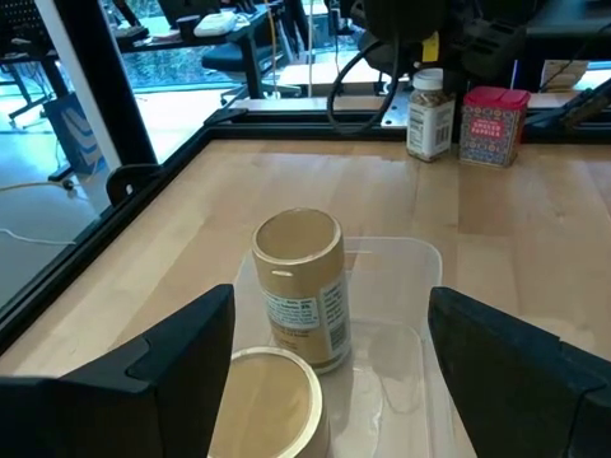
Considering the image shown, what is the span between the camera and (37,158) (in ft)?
10.210

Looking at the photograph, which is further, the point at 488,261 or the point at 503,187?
the point at 503,187

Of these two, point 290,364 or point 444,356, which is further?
point 290,364

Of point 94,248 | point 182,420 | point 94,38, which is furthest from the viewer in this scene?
point 94,38

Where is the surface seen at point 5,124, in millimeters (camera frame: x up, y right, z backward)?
(1023, -2919, -3835)

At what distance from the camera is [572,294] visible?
1.137ft

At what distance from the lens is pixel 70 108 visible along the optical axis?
2594 millimetres

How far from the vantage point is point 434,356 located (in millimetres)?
314

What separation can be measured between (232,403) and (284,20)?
3017 millimetres

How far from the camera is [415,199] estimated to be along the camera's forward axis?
480 mm

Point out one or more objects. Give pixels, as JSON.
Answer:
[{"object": "clear tray", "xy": [407, 266]}]

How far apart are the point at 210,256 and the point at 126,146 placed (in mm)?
1094

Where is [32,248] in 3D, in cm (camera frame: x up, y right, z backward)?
(-10.7, -147.9, -213.8)

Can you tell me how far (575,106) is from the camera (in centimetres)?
51.7

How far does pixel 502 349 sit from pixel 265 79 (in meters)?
2.628

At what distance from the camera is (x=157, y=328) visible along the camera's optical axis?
7.7 cm

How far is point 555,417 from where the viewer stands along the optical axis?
0.064 meters

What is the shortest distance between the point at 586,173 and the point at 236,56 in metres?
2.466
